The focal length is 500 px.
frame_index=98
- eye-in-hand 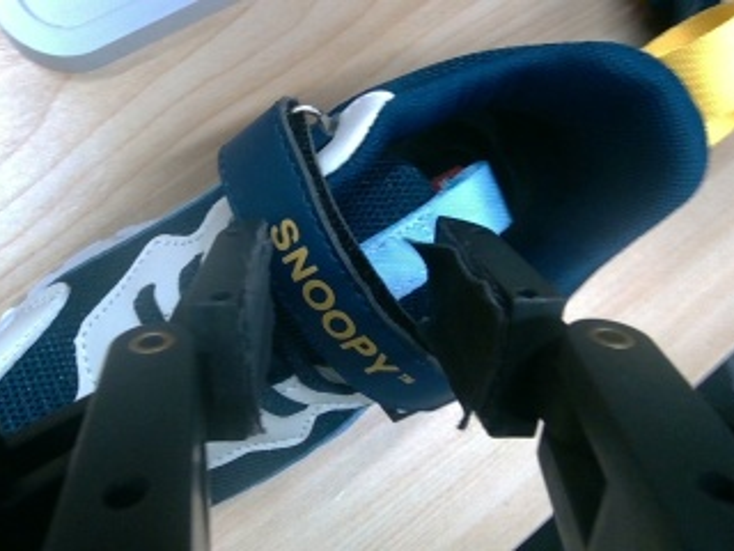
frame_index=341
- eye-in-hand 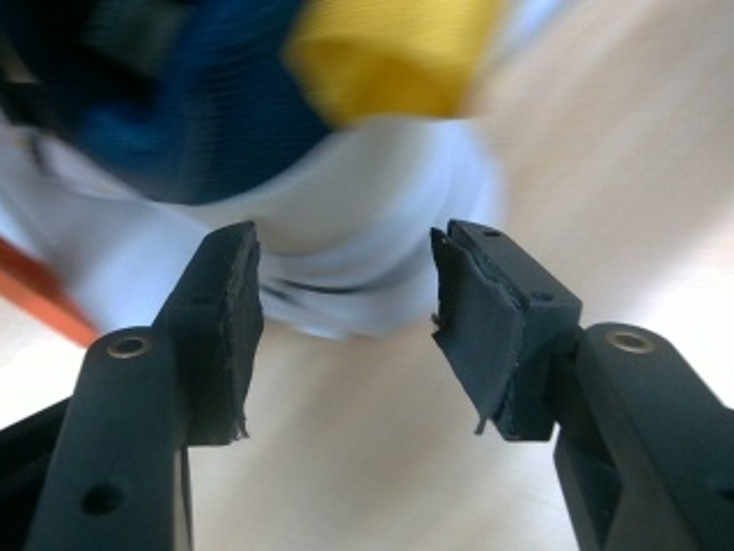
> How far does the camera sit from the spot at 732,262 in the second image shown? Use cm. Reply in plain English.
It's about 16.3 centimeters away.
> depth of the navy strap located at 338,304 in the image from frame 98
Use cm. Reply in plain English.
About 9.1 centimeters.
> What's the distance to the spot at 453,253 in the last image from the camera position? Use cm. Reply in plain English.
Looks like 10.7 centimeters.
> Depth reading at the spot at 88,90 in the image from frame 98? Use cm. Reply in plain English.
16.3 centimeters or so.
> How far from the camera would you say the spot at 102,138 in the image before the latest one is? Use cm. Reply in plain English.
Maybe 16.5 centimeters.
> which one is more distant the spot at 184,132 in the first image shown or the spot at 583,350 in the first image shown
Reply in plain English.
My answer is the spot at 184,132 in the first image shown.
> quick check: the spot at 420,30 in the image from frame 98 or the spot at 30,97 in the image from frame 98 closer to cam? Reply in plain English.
The spot at 30,97 in the image from frame 98 is closer to the camera.
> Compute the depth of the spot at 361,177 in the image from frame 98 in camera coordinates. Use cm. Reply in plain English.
Looks like 11.8 centimeters.
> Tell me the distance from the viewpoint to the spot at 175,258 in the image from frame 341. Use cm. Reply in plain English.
Depth: 17.3 centimeters.
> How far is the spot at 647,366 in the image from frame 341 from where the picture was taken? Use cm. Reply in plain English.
Roughly 7.2 centimeters.
